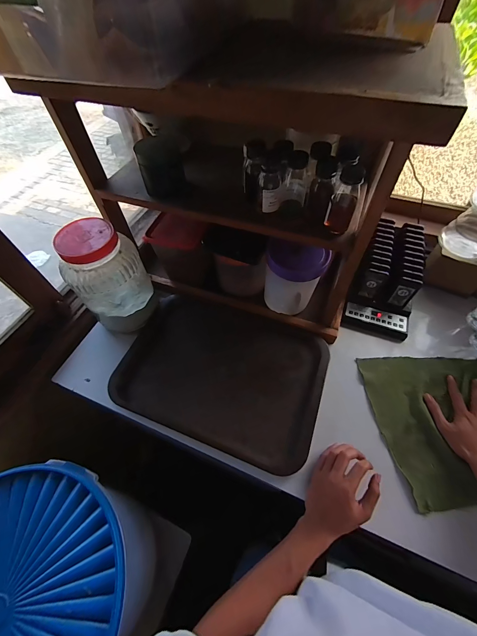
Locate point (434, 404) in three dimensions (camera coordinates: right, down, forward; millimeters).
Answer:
(385, 170, 520)

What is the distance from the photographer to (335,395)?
0.541m

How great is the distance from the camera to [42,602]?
351mm

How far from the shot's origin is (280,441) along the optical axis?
50.7cm

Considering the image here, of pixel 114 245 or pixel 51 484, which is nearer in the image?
pixel 51 484

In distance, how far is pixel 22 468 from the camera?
422mm

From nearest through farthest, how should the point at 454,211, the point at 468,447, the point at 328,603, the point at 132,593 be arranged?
the point at 328,603 → the point at 468,447 → the point at 132,593 → the point at 454,211

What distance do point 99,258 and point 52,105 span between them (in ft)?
0.805

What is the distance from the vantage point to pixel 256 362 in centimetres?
58.4

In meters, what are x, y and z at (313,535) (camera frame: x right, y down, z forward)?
(0.114, 0.331, 0.406)

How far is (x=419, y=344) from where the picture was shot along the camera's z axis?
0.810 m

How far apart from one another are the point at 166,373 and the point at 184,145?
0.510 meters

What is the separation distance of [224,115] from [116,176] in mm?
352

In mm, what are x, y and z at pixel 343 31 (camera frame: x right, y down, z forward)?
(153, -415, 385)

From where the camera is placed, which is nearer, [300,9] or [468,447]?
[300,9]

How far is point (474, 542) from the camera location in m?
0.410

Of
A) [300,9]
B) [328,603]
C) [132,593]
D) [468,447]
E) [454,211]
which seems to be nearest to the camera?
[328,603]

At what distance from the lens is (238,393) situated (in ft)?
1.787

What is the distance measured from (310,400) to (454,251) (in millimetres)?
504

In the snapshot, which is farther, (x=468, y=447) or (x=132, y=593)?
(x=132, y=593)

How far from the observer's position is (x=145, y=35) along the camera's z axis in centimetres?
28.7

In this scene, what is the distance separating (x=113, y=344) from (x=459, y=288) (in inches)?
33.96

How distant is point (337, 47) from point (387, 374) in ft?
1.839
